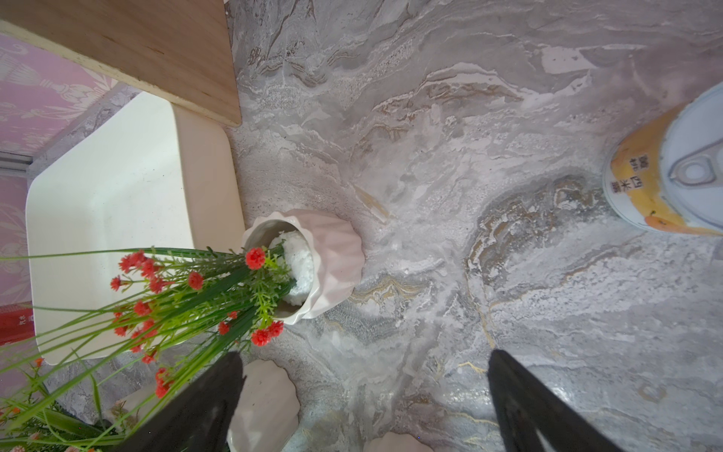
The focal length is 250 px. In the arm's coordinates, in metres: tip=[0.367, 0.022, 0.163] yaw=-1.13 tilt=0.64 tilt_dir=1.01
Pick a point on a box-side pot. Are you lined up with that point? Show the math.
Box-side pot: pixel (333, 254)
Spot straight below the gripper: (424, 290)
Offset right in the image ≈ -0.064 m
Offset up in the image ≈ 0.033 m
Image right, in the arm's axes = (cos(yaw), sin(yaw)) = (cos(-1.13), sin(-1.13)) = (0.427, -0.904)
Image up, in the arm's axes = (-sin(yaw), cos(yaw)) = (0.904, 0.427)
Move = offset right × image right + offset up × image up = -0.064 × (0.427, -0.904) + 0.033 × (0.904, 0.427) = (0.003, 0.072) m
Target = tip + move = (0.367, 0.022) + (0.003, 0.072) = (0.370, 0.094) m
Length of the move = √(0.003² + 0.072²) = 0.072 m
Lined up (within 0.02 m)? 0.072 ≥ 0.02, so no
